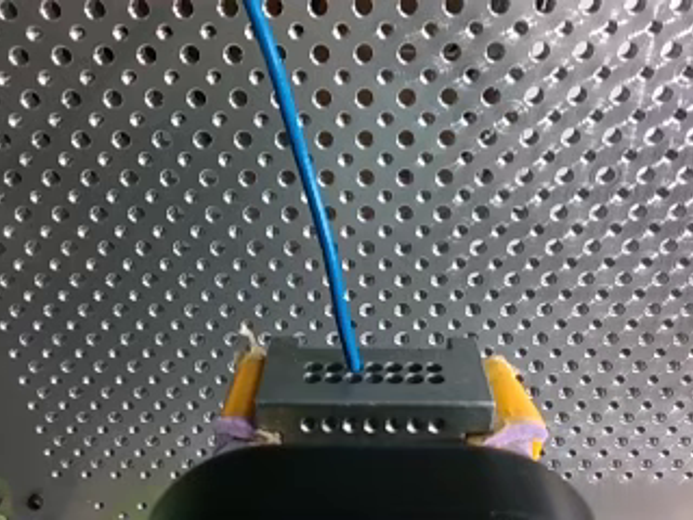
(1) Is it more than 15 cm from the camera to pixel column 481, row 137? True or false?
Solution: true
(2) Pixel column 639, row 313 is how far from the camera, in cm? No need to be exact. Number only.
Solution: 35
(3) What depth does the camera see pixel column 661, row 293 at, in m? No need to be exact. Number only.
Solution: 0.35
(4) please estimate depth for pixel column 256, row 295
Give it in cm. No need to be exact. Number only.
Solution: 36
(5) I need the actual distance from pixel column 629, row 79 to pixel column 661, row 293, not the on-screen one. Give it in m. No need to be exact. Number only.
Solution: 0.12
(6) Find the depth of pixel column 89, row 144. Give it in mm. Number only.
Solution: 323
